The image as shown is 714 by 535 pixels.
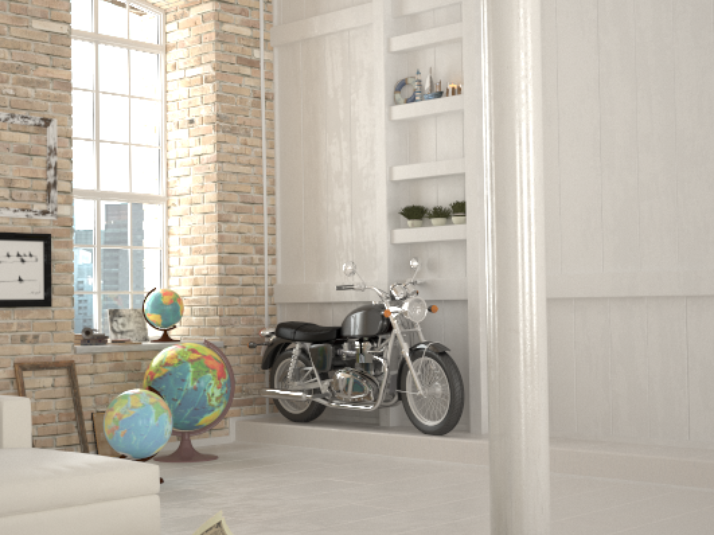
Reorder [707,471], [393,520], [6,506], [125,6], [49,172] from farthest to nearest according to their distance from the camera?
[125,6], [49,172], [707,471], [393,520], [6,506]

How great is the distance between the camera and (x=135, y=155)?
1015cm

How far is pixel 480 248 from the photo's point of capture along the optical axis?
8820 millimetres

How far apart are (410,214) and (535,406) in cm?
462

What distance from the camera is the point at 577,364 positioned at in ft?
27.7

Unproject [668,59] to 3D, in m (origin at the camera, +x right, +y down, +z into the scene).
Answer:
(2.03, -1.36, 8.01)

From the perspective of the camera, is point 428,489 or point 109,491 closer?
point 109,491

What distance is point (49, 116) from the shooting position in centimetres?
870

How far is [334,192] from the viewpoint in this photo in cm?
999

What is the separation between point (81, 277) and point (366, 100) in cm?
274

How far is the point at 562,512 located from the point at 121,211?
5.03m

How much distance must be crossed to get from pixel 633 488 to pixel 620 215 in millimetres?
1921

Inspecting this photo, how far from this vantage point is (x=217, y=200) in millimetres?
9909

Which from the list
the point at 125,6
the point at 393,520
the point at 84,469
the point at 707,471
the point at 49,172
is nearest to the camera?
the point at 84,469

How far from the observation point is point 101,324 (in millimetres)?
9802

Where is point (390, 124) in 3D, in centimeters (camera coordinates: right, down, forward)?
(26, -112, 946)

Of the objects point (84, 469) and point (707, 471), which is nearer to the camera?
point (84, 469)

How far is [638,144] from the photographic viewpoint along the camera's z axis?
815cm

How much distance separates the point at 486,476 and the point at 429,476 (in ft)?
1.19

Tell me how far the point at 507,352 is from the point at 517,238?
45 cm

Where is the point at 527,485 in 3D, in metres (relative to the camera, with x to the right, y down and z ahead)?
(0.67, 0.86, 4.75)

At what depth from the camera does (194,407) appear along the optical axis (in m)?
8.60

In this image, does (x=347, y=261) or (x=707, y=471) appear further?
(x=347, y=261)
